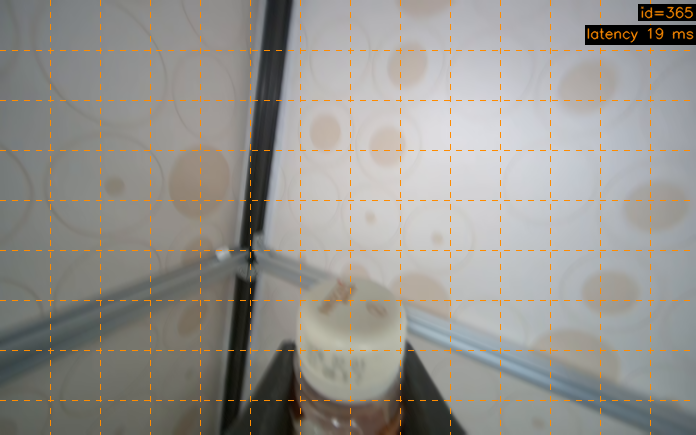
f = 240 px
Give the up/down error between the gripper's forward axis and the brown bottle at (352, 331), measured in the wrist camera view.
0.032 m up
